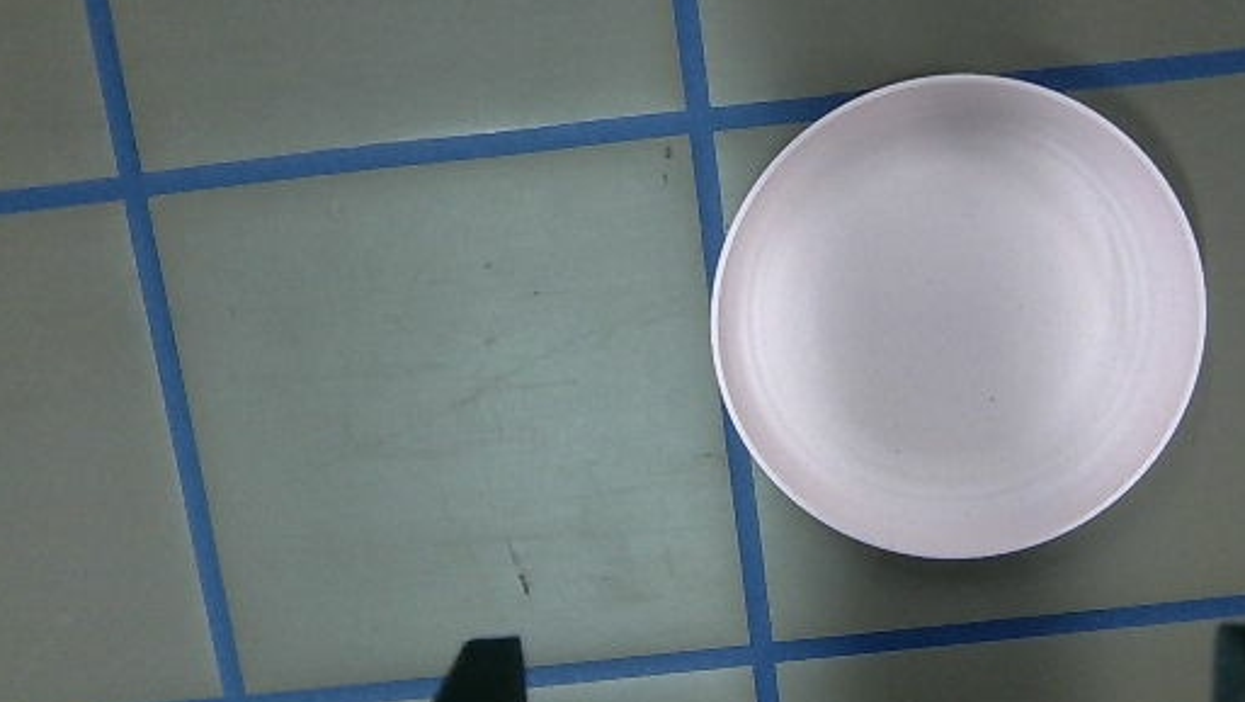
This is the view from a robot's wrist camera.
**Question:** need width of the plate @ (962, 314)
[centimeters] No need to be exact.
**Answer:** Approximately 20 centimeters.

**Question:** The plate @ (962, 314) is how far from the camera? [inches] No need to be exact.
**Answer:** I'd estimate 19 inches.

